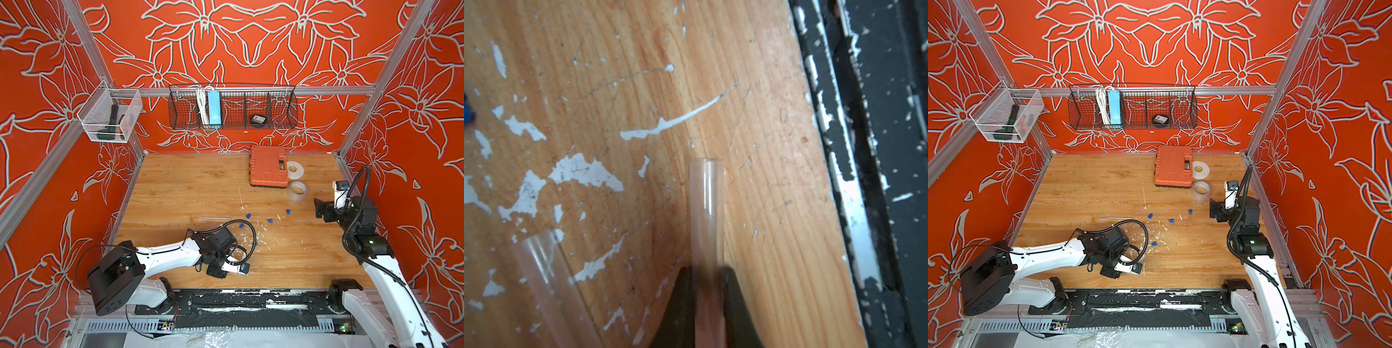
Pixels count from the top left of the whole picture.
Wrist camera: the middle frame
Point (905, 246) is at a depth of 8 cm.
The table located at (762, 150) appears at a camera distance of 9 cm.
Point (733, 43) appears at a camera distance of 8 cm.
The direct distance between point (733, 43) and the table located at (762, 150) works out to 5 cm.
Judging by eye, point (688, 196) is 10 cm from the camera.
From the lens, point (869, 251) is about 9 cm away.
